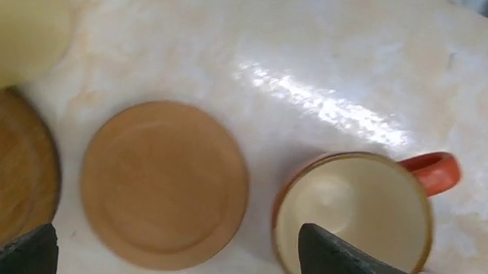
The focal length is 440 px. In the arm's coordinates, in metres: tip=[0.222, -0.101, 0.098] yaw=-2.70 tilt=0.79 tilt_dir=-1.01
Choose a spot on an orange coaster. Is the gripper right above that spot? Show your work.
Orange coaster: at (163, 165)
Spot straight below the gripper: (198, 198)
Gap right in the picture ~ -0.019 m
Gap up in the picture ~ 0.018 m
Picture right, in the arm's axes = (cos(yaw), sin(yaw)) = (cos(-2.70), sin(-2.70)) = (-0.904, -0.427)
Picture up, in the arm's axes = (-sin(yaw), cos(yaw)) = (0.427, -0.904)
Move = gap right * picture right + gap up * picture up = -0.019 * (-0.904, -0.427) + 0.018 * (0.427, -0.904) = (0.025, -0.008) m
Goal = tip + move = (0.222, -0.101) + (0.025, -0.008) = (0.247, -0.109) m
Distance to move = sqrt(0.025**2 + (-0.008)**2) = 0.026 m
Lined up (within 0.02 m)? 0.026 >= 0.02, so no
